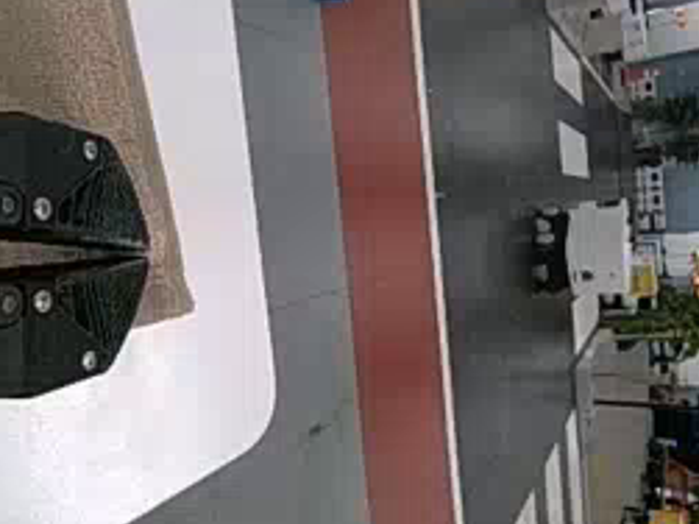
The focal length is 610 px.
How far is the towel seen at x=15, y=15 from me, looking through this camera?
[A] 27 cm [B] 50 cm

[A]

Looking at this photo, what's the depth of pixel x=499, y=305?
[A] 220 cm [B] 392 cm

[B]

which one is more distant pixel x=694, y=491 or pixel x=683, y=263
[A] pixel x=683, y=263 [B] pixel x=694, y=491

[A]

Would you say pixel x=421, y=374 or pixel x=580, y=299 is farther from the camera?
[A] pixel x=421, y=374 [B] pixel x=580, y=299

[B]

